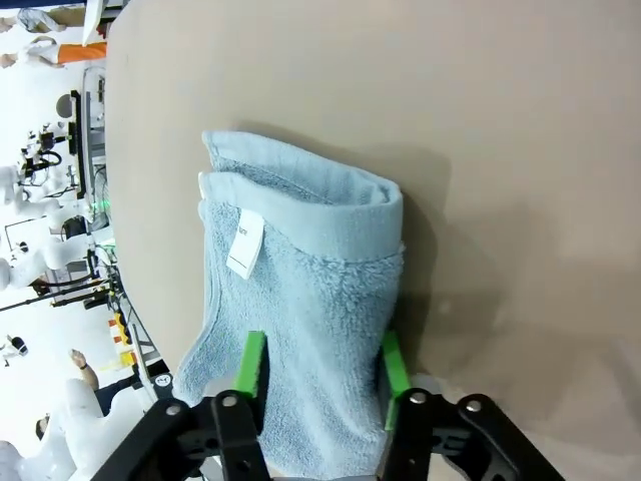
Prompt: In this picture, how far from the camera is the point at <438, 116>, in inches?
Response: It's roughly 4.5 in from the lens.

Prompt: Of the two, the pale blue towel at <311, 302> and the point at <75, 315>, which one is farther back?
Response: I'd go with the point at <75, 315>.

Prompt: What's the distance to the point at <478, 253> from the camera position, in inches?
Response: Close to 4.5 in.

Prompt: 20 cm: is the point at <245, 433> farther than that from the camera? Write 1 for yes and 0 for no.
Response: 0

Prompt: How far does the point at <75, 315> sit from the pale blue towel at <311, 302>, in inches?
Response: I get 164.8 in.

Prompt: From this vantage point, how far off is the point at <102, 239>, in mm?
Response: Maybe 1576 mm.

